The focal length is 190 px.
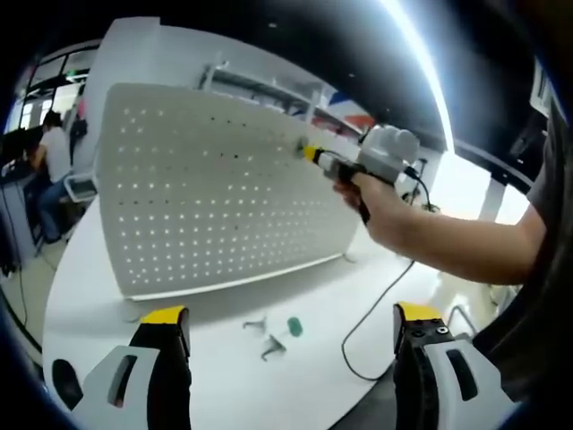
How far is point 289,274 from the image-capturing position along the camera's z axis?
1.659ft

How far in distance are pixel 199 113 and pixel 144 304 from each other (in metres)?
0.353

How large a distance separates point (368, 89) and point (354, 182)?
3817mm

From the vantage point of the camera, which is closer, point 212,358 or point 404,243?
point 404,243

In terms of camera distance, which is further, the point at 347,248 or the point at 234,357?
the point at 347,248

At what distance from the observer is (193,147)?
23.3 cm

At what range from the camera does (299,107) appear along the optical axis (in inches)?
114.74

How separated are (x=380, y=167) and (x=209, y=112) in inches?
9.59

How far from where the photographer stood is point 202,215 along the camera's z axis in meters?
0.292

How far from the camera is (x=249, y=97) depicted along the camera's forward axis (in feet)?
7.680

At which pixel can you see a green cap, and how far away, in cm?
(291, 327), 33.8 cm

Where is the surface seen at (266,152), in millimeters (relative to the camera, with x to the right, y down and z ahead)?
(-39, -113, 311)

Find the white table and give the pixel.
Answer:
[215, 376]

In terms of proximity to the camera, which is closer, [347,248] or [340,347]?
[340,347]

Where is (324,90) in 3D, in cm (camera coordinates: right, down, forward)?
(55.9, -201.0, 246.7)

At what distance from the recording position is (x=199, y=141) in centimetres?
23.4

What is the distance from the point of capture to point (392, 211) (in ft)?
0.685

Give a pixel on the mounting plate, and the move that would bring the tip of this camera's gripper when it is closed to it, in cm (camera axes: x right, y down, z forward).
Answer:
(206,197), offset (-12.9, -8.5, 15.8)

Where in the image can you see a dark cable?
(378,302)

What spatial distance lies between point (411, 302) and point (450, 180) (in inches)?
199.51

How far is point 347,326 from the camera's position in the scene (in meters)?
0.371
